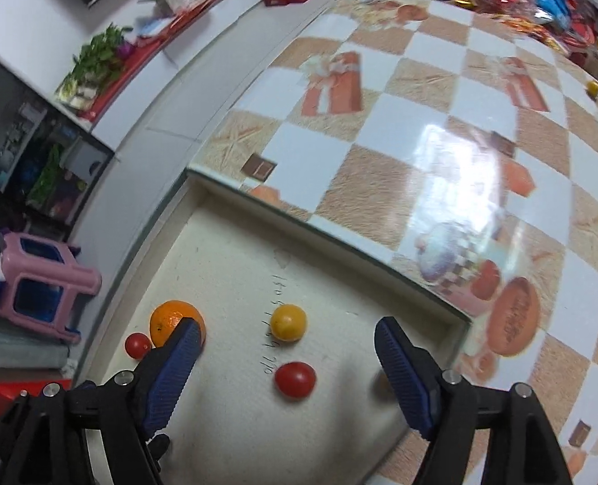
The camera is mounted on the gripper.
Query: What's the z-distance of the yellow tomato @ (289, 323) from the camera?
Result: approx. 14.8cm
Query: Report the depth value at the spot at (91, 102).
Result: approx. 94.7cm
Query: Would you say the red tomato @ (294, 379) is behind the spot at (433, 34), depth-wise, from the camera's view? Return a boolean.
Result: false
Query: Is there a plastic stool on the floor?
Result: Yes, there is.
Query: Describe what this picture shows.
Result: A gripper's two dark fingers reach over a shallow white box holding an orange and small red and yellow tomatoes, beside a checkered tablecloth, with a stool and leafy vegetables in the background.
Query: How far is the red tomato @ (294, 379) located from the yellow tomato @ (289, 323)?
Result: approx. 3.2cm
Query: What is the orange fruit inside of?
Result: A shallow white box.
